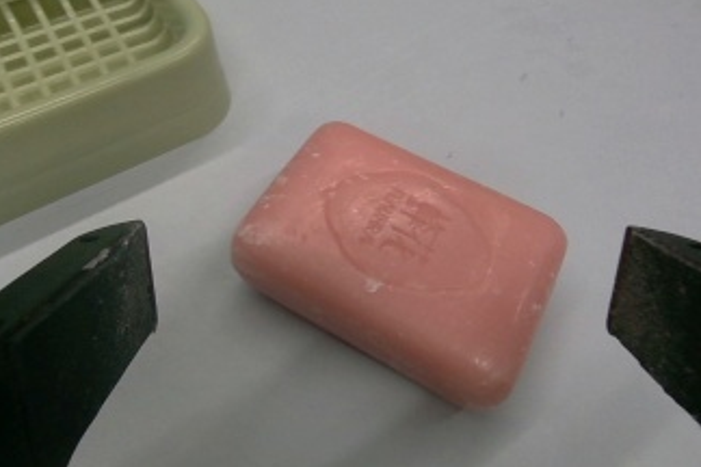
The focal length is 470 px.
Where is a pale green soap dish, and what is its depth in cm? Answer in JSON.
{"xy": [48, 70], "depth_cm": 16.0}
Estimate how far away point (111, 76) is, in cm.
13.5
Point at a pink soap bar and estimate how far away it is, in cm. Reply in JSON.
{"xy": [407, 258], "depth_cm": 11.4}
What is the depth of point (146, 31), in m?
0.169
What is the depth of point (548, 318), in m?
0.136
